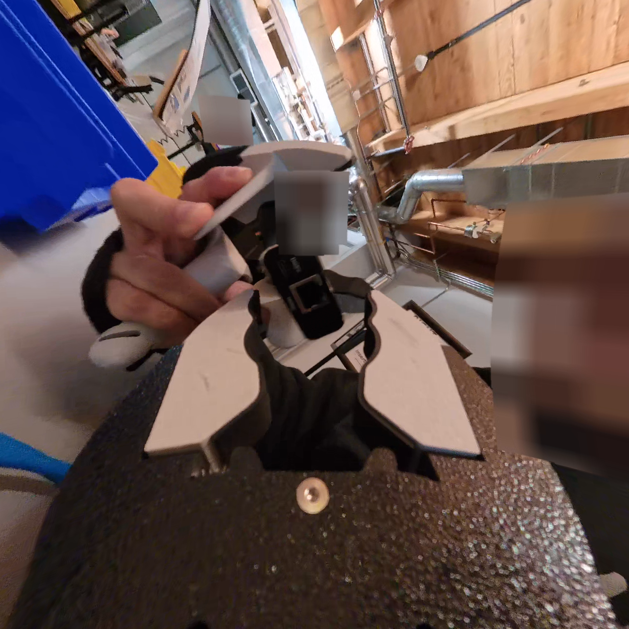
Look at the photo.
### Tell me the distance between the camera and the spot at pixel (435, 365). Answer in centimeters.
8.2

### How far away from the viewer does the spot at pixel (433, 228) sit? Answer in centimeters.
350.0

### Estimate the distance between the camera and the spot at pixel (550, 74). Answer in centimeters.
209.1

### Please give distance of the spot at pixel (550, 74) from the spot at pixel (458, 4). Answer in centimeters.
100.1

